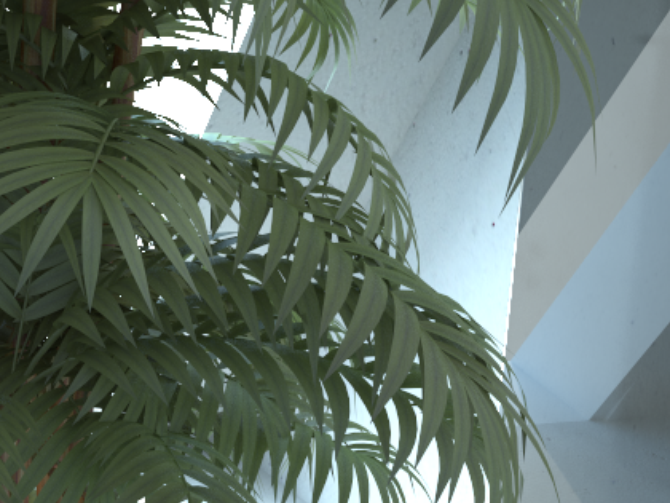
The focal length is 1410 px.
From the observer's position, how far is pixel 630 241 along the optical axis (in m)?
2.30

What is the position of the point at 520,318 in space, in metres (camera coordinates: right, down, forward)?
(0.32, 0.11, 2.54)

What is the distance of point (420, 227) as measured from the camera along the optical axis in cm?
280

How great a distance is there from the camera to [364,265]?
96 cm

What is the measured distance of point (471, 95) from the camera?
265 centimetres

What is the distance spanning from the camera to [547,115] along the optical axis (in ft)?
2.76

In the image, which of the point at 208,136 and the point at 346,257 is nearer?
the point at 346,257

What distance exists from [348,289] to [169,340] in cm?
18

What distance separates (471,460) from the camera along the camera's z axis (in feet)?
3.29

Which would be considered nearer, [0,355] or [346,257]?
[346,257]

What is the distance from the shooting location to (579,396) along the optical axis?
2.41 m

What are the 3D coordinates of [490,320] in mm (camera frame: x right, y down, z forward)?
(275, 121, 2616)

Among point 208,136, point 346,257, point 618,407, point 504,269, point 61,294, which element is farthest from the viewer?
point 504,269

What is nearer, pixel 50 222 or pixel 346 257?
pixel 50 222

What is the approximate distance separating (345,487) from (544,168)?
1.48 m

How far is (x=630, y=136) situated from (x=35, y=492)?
4.16ft

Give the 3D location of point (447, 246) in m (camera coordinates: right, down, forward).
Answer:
(0.21, -0.01, 2.73)

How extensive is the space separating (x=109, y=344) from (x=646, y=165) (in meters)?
1.39

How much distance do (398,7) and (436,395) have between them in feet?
5.78

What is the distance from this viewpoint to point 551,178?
2460 mm

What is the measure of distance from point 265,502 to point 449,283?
77 centimetres

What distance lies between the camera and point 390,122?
2.80 m

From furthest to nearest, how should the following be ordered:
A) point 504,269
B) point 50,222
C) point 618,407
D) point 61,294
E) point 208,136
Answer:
point 504,269 → point 618,407 → point 208,136 → point 61,294 → point 50,222
